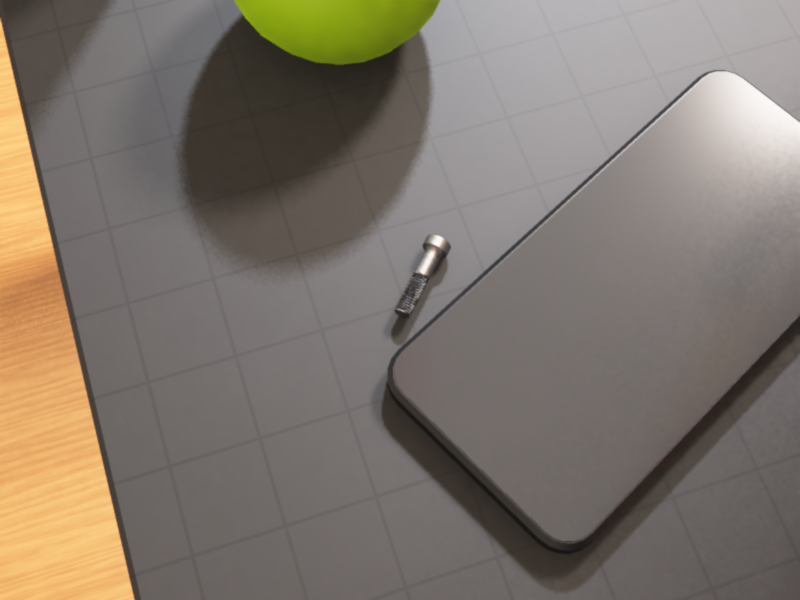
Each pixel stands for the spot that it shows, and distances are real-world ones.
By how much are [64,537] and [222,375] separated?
988 mm

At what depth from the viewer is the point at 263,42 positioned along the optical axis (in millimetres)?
347

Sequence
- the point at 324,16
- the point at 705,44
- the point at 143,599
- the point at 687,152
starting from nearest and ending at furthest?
1. the point at 143,599
2. the point at 324,16
3. the point at 687,152
4. the point at 705,44

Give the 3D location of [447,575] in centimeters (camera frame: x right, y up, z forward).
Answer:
(1.2, -7.2, 28.2)

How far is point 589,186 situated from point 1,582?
1051mm

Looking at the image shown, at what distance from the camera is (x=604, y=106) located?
1.114 ft

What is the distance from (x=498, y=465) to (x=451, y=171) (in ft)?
0.31

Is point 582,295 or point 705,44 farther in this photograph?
point 705,44

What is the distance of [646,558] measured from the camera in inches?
11.19

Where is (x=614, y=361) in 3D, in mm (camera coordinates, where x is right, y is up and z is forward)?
(59, -17, 297)

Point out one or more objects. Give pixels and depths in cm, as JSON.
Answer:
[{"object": "phone", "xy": [619, 316], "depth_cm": 30.2}]

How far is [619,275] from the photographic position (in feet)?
1.01

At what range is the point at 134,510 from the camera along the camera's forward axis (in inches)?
11.31

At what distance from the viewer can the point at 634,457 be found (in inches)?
11.28

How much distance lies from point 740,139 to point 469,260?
0.296ft

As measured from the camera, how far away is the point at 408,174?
32.9 cm

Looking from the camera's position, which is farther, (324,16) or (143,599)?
(324,16)

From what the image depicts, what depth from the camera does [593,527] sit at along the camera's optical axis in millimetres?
279
